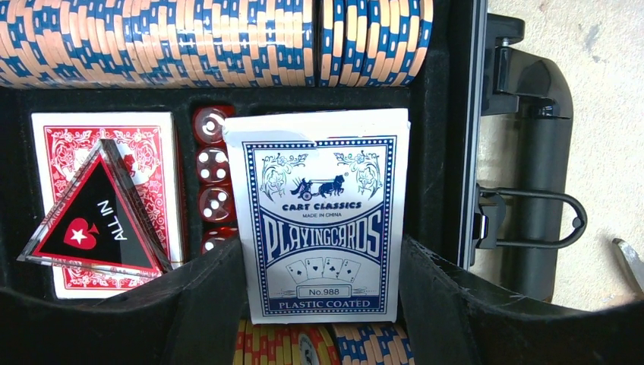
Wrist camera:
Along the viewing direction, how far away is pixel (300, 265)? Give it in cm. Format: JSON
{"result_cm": 13.3}
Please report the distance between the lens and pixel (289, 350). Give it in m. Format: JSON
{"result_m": 0.148}
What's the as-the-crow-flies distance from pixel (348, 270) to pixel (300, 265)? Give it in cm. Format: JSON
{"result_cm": 2.0}
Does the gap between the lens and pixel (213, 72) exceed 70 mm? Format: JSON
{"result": true}
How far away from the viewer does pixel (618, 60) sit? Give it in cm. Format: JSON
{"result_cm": 16.0}
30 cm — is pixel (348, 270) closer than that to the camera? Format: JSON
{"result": true}
